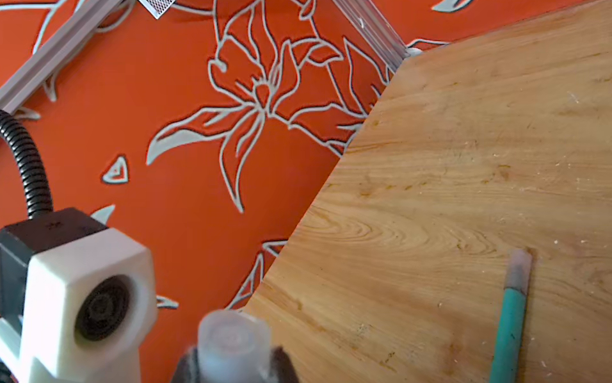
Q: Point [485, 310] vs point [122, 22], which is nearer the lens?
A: point [485, 310]
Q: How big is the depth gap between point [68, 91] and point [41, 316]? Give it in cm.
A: 42.2 centimetres
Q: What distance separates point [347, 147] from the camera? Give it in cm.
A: 79.0 centimetres
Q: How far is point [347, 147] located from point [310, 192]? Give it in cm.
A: 10.7 centimetres
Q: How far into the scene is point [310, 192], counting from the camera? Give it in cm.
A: 75.3 centimetres
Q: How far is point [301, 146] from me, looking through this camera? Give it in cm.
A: 74.0 centimetres
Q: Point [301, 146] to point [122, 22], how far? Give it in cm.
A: 34.4 centimetres
